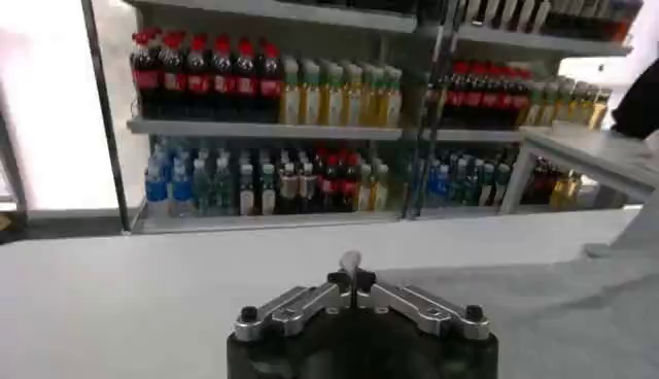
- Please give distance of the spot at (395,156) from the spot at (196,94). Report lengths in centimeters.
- Best guess: 73.8 cm.
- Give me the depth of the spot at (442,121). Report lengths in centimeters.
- Its depth is about 130.4 cm.
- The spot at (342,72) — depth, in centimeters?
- 115.4 cm, roughly.
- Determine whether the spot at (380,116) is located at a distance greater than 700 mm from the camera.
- yes
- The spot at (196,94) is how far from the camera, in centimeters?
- The depth is 104.0 cm.
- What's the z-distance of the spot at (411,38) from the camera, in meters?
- It's 1.183 m away.
